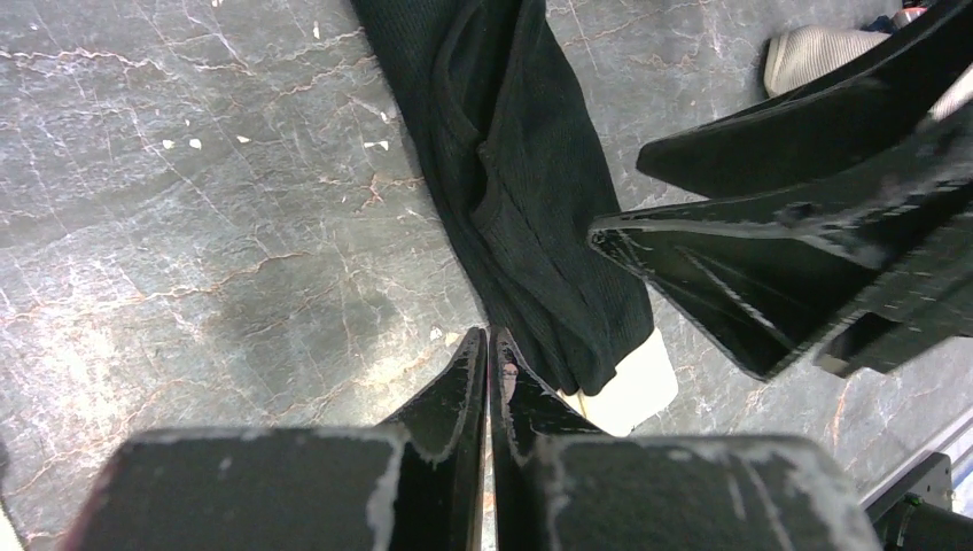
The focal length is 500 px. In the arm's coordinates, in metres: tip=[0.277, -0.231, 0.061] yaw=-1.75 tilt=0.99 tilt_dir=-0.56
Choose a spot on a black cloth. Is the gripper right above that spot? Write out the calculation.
Black cloth: at (481, 79)
Spot straight below the gripper: (423, 325)
Error right in the picture: about 0.014 m
Error up in the picture: about 0.091 m
Picture right, in the arm's axes = (cos(yaw), sin(yaw)) = (cos(-1.75), sin(-1.75)) = (-0.178, -0.984)
Picture up, in the arm's axes = (-sin(yaw), cos(yaw)) = (0.984, -0.178)
Move = error right * picture right + error up * picture up = 0.014 * (-0.178, -0.984) + 0.091 * (0.984, -0.178) = (0.087, -0.030) m
Target = tip + move = (0.277, -0.231) + (0.087, -0.030) = (0.364, -0.261) m
Length of the move = sqrt(0.087^2 + (-0.030)^2) = 0.092 m
Lined up (within 0.02 m)? 0.092 >= 0.02, so no
